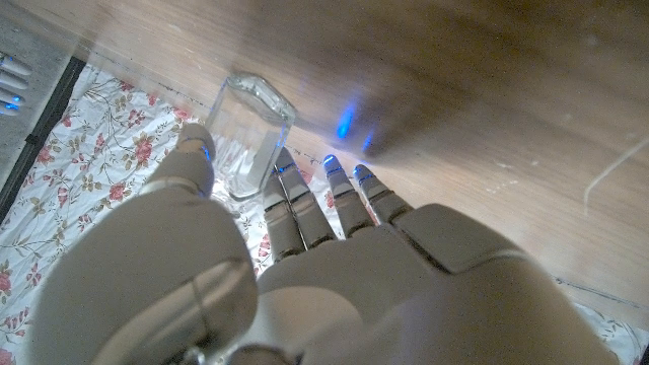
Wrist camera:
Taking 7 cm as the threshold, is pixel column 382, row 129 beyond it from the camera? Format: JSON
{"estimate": true}
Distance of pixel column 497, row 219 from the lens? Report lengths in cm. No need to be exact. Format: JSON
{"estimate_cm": 17}
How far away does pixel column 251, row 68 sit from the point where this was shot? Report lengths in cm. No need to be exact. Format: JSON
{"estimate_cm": 12}
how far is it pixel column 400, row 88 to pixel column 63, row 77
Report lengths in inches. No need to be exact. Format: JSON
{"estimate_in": 41}
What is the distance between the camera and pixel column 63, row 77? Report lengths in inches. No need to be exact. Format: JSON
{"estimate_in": 27}
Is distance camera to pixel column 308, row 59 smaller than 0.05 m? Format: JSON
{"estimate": false}
